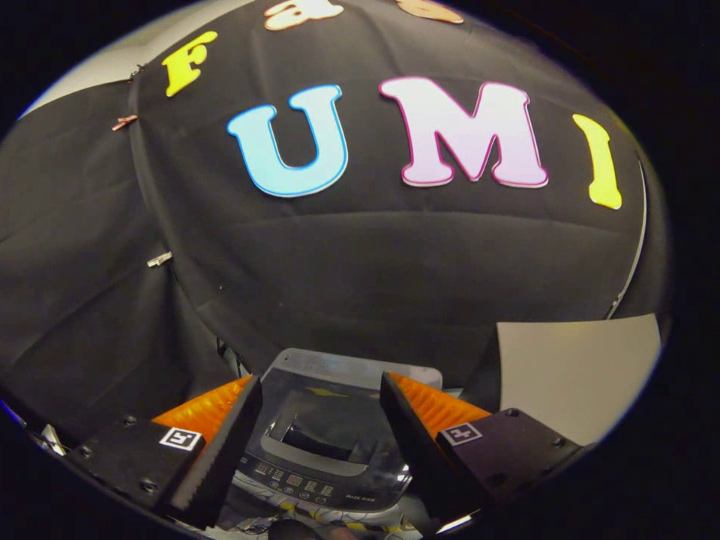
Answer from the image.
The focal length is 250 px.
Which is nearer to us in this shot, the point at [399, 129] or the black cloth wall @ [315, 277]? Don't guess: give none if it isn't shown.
the point at [399, 129]
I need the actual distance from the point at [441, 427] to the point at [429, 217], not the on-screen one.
roughly 522 mm
